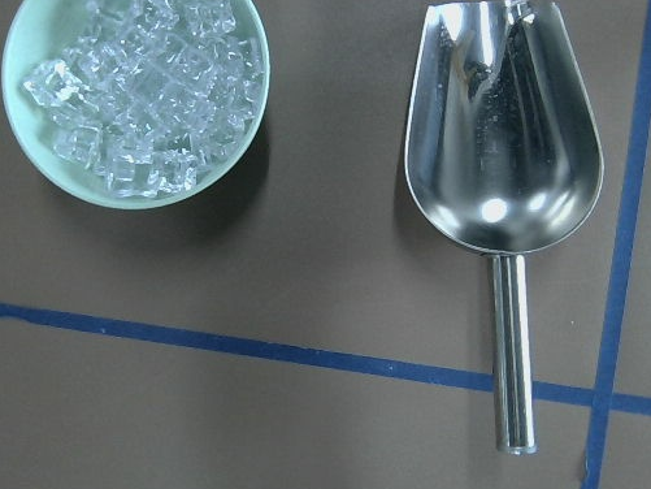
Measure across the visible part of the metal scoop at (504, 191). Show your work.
Real span ≈ 23.8 cm
Endpoints: (504, 1), (504, 450)
Span in pixels = 450 − 1 = 449 px
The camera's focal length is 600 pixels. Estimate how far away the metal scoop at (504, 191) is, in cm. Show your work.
Depth = focal length × real span / span in pixels = 600 × 23.8 / 449 = 31.8 cm
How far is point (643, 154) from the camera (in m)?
0.34
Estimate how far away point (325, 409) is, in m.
0.35
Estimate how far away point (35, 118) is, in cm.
30.9
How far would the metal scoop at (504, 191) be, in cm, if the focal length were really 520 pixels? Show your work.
Depth = focal length × real span / span in pixels = 520 × 23.8 / 449 = 27.6 cm
